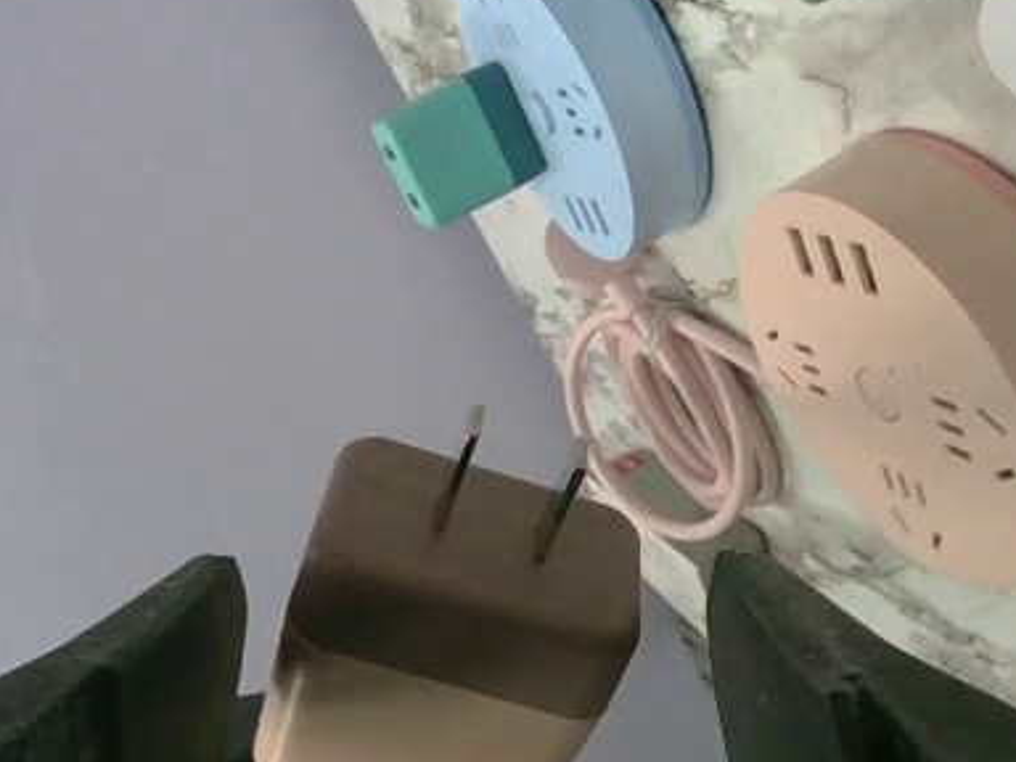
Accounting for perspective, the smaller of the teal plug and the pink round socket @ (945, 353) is the teal plug.
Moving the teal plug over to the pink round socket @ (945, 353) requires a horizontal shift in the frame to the right.
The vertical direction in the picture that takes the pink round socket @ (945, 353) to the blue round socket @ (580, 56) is up.
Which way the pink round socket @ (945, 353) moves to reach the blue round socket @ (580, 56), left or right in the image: left.
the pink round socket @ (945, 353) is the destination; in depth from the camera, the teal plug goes closer
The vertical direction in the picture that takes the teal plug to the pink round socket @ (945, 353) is down.
